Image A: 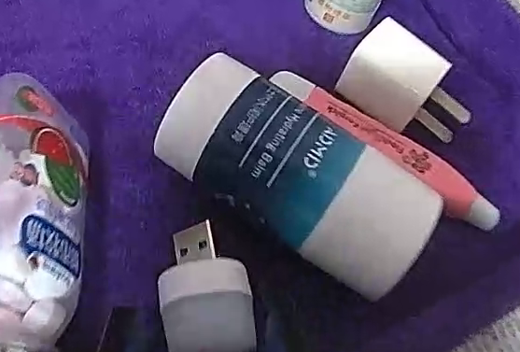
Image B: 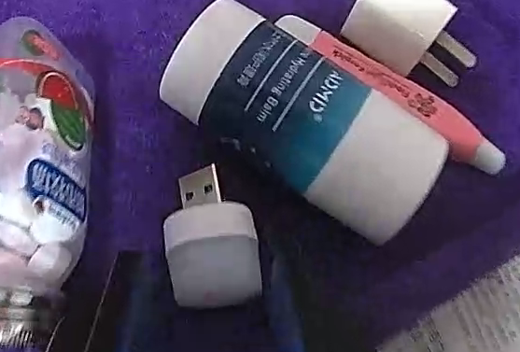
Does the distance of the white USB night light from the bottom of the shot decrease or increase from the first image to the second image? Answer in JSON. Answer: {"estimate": "increase"}
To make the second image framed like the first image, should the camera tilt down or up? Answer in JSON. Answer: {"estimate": "up"}
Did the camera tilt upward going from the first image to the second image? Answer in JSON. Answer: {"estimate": "no"}
